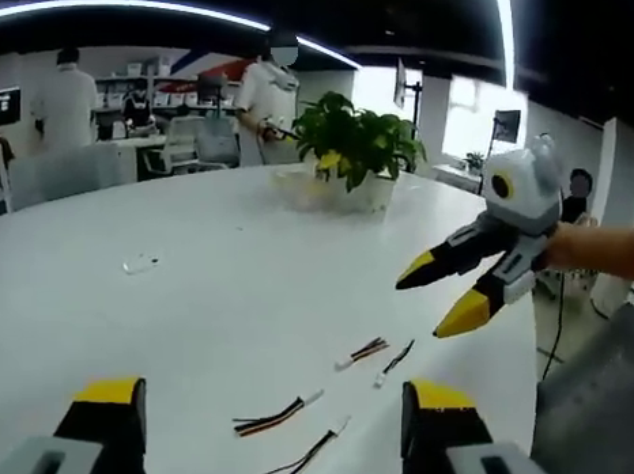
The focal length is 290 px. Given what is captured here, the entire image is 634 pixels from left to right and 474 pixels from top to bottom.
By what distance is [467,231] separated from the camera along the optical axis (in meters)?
0.269

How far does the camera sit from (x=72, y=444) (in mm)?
37

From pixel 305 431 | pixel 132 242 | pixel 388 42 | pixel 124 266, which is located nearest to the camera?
pixel 305 431

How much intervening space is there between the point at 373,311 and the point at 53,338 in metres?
0.425

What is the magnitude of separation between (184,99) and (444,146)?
5.253 m

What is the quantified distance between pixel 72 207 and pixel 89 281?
1.537 feet

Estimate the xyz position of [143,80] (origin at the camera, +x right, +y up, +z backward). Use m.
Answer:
(-3.236, 3.143, -4.231)

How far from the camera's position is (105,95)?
3.783 meters

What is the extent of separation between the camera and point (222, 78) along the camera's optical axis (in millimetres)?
3754

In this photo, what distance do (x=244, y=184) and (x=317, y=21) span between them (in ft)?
15.713

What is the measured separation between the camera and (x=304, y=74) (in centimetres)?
630.8

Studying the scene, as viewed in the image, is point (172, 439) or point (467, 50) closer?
point (172, 439)

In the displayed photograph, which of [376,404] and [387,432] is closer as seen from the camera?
[387,432]

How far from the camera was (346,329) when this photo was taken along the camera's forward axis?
346 millimetres

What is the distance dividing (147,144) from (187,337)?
2.884 metres

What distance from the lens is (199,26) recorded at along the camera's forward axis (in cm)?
414.7

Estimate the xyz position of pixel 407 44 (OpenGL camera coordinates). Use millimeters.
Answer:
(1837, 3643, -4356)

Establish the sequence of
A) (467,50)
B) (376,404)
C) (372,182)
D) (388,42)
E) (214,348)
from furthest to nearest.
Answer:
(388,42)
(467,50)
(372,182)
(214,348)
(376,404)

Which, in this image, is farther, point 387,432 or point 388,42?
point 388,42

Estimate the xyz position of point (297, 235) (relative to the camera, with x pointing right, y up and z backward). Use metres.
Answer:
(-0.041, 0.003, -0.603)

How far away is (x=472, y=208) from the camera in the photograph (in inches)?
48.62

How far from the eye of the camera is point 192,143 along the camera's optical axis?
8.275 ft

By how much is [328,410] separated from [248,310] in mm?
172
